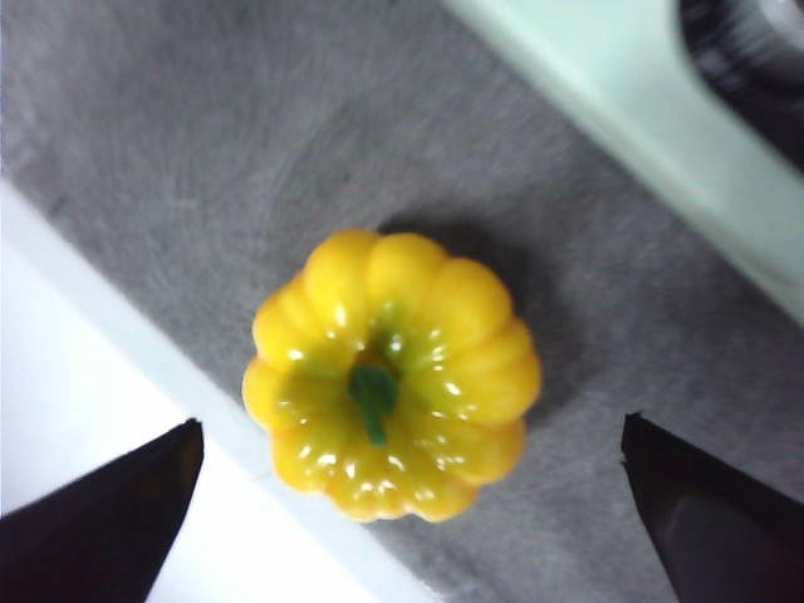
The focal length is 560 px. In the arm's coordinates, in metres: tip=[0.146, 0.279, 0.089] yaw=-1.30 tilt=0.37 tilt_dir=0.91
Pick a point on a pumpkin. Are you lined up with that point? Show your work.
Pumpkin: pixel (391, 373)
Going straight down, the gripper lands at: (433, 411)
Offset right in the image: about -0.011 m
Offset up in the image: about 0.009 m
Image right, in the arm's axes = (cos(yaw), sin(yaw)) = (cos(-1.30), sin(-1.30)) = (0.267, -0.964)
Image up, in the arm's axes = (-sin(yaw), cos(yaw)) = (0.964, 0.267)
Move = offset right * image right + offset up * image up = -0.011 * (0.267, -0.964) + 0.009 * (0.964, 0.267) = (0.006, 0.013) m
Goal = tip + move = (0.146, 0.279) + (0.006, 0.013) = (0.152, 0.292) m
Length of the move = sqrt(0.006^2 + 0.013^2) = 0.014 m
Lined up (within 0.02 m)? 0.014 < 0.02, so yes
